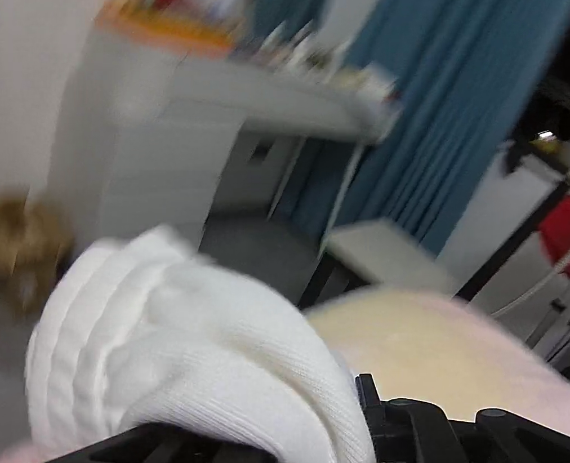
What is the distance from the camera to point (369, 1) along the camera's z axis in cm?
178.7

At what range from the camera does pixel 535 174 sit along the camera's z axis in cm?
158.4

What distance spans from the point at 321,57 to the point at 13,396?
1.605m

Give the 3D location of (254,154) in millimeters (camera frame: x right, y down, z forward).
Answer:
(-145, -358, 1932)

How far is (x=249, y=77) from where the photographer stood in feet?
3.599

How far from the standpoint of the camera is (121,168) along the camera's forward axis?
99.0cm

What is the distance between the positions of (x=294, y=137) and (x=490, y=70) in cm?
98.2

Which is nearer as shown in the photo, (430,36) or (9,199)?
(9,199)

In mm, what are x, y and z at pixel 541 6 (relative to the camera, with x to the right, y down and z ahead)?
(1048, -1021, 1388)

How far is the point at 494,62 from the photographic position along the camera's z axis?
1567 millimetres

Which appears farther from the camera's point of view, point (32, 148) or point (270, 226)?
point (270, 226)

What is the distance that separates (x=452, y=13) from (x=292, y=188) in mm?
1188

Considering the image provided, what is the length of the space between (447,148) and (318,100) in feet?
2.331

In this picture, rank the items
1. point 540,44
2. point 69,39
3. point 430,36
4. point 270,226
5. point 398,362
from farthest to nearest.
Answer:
point 270,226
point 430,36
point 540,44
point 69,39
point 398,362

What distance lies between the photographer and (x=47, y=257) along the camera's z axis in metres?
1.050

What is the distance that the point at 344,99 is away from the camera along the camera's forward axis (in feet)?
4.772

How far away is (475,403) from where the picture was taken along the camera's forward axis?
0.438 m

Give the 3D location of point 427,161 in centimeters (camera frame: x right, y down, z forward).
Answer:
(62.5, -32.2, 180.0)

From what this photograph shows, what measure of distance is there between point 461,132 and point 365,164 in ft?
1.590

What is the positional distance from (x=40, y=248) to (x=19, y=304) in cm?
18.6

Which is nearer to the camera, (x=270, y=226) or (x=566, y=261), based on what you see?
(x=566, y=261)

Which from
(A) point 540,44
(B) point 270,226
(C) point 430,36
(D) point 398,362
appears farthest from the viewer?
(B) point 270,226

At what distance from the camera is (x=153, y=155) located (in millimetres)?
1038
